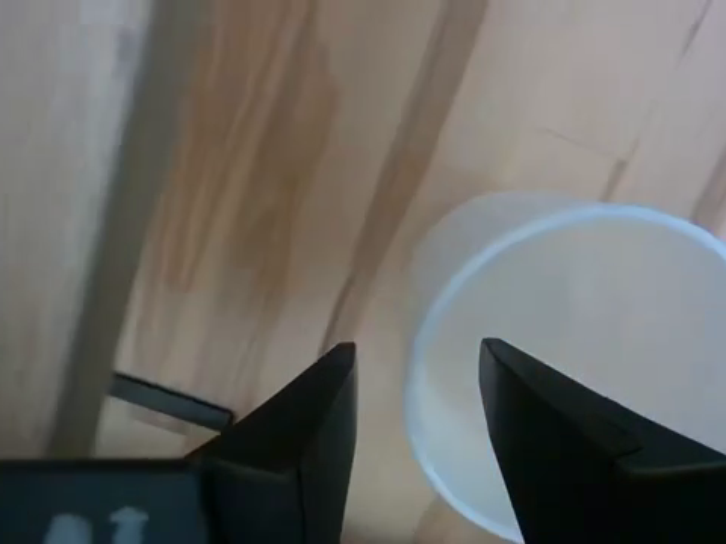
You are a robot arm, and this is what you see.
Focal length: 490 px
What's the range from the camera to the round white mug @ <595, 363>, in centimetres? Maybe 19.4 centimetres.
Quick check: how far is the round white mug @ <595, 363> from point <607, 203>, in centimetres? I get 6.5 centimetres.
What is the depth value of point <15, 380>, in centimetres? Its depth is about 21.2 centimetres.
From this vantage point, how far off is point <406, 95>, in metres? Looks like 0.189 metres.
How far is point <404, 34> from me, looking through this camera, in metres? Roughly 0.185 metres from the viewpoint.
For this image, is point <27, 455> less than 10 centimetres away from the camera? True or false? False.
